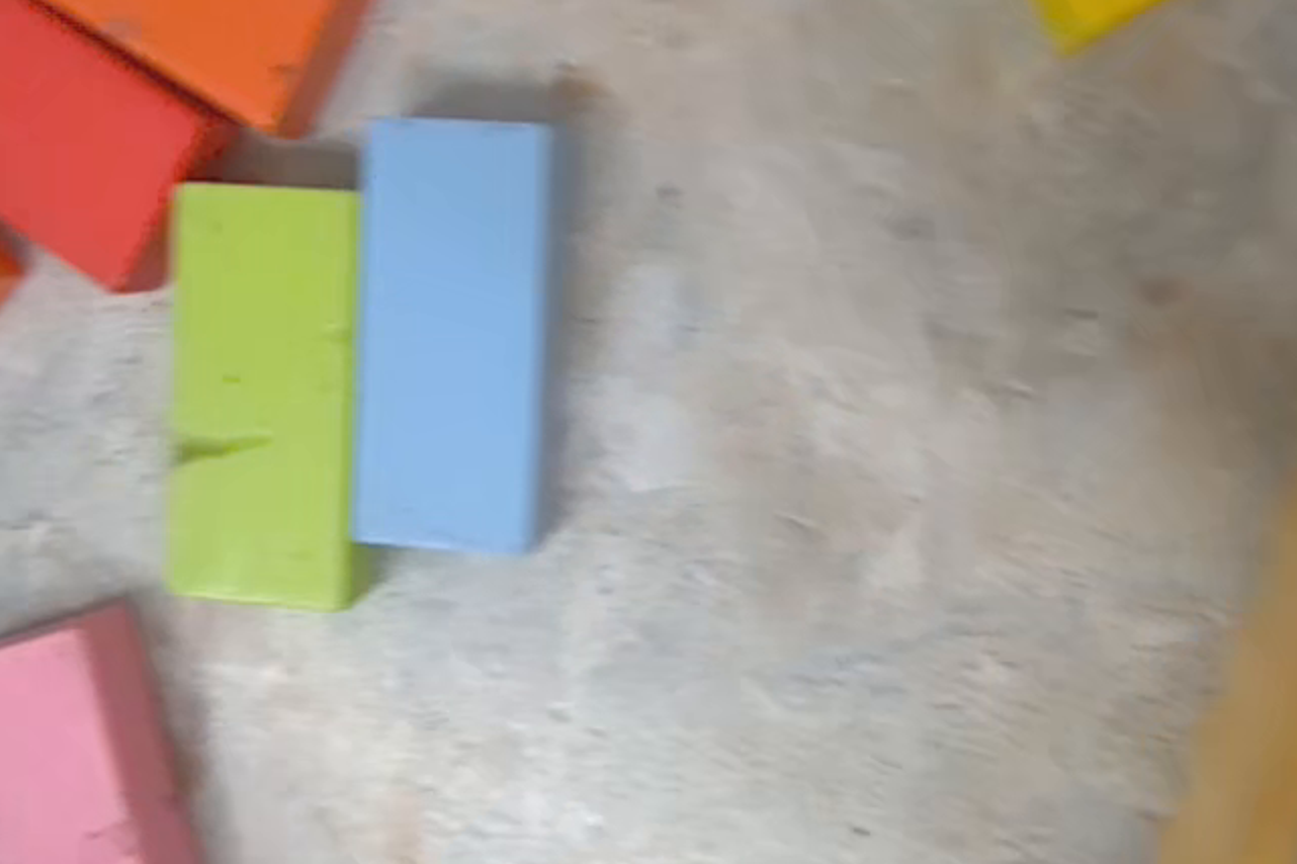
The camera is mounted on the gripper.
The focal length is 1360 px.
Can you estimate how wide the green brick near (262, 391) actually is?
The green brick near (262, 391): about 2.9 centimeters.
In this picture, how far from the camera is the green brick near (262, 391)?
Around 20.9 centimeters.
